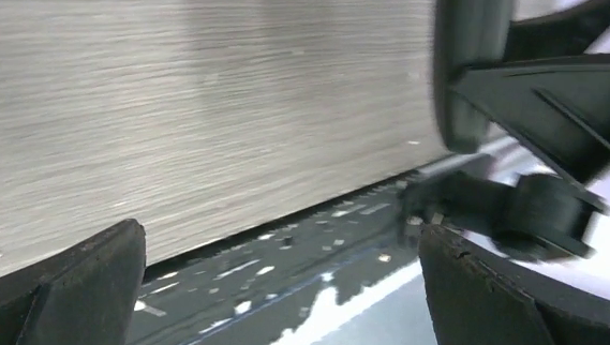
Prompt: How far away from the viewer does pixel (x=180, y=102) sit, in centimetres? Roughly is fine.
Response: 29 cm

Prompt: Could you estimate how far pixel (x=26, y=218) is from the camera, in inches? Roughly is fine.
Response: 9 in

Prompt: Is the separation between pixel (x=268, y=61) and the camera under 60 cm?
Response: Yes

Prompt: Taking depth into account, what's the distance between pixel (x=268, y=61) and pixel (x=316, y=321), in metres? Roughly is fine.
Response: 0.24 m

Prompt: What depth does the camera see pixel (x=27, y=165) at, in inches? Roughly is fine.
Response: 9 in

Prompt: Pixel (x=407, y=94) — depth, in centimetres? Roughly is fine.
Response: 45 cm

